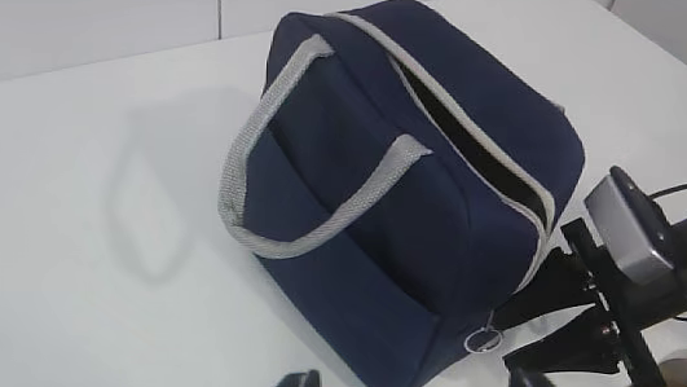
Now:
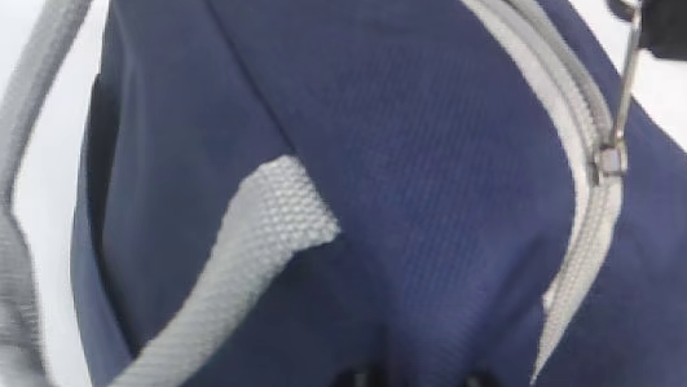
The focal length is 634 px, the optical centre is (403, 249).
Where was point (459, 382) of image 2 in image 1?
moved
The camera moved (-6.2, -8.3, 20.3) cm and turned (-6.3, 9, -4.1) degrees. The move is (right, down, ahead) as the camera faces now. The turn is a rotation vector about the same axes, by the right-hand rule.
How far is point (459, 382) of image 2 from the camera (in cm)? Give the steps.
In image 1: it moved, so can't triangulate
Depth by eye: about 10.8 cm
